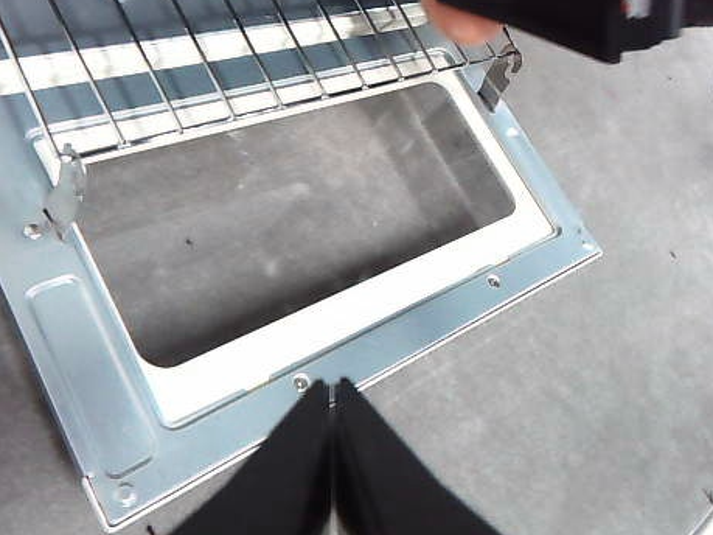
The surface at (563,462) lies at roughly 383 mm from the camera.
Comparing how far the surface at (480,406) and the surface at (47,283) are from the camera, the nearer is the surface at (47,283).
Measured point to point, the surface at (39,137) and the surface at (601,498) are 327 mm apart.
Looking through the camera, the surface at (249,244) is about 340 mm away.
The estimated depth of the surface at (39,137) from the camera is 268 mm.
The distance from the camera to the surface at (601,498) is 386 mm.
The surface at (249,244) lies at a distance from the surface at (47,283) of about 110 mm.
Seen from the camera, the surface at (78,434) lies at a depth of 234 mm.
